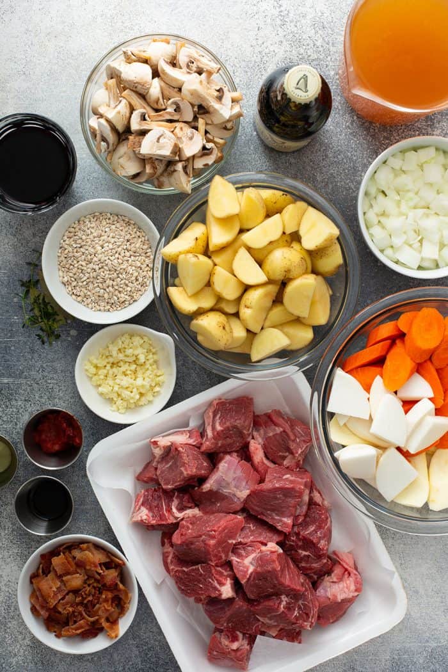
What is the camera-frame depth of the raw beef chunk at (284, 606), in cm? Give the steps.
Edge pixels: (251, 603), (318, 603)
True span parallel to the image plane ≈ 7.0 cm
Span in pixels = 318 - 251 = 67 px
Focal length ≈ 1010 px
Depth = focal length * true span / span in pixels = 1010 * 7.0 / 67 = 105.5 cm
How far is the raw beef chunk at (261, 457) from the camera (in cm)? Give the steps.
Edge pixels: (252, 438), (263, 481)
True span parallel to the image plane ≈ 4.8 cm
Span in pixels = sqrt((263 - 252)^2 + (481 - 438)^2) = 44 px
Depth = focal length * true span / span in pixels = 1010 * 4.8 / 44 = 110.2 cm
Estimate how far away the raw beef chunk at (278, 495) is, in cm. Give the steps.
Edge pixels: (302, 469), (270, 525)
True span parallel to the image plane ≈ 6.8 cm
Span in pixels = sqrt((302 - 270)^2 + (525 - 469)^2) = 64 px
Depth = focal length * true span / span in pixels = 1010 * 6.8 / 64 = 107.3 cm
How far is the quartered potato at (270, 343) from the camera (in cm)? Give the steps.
Edge pixels: (250, 358), (289, 339)
True span parallel to the image plane ≈ 4.4 cm
Span in pixels = sqrt((289 - 250)^2 + (358 - 339)^2) = 43 px
Depth = focal length * true span / span in pixels = 1010 * 4.4 / 43 = 103.3 cm
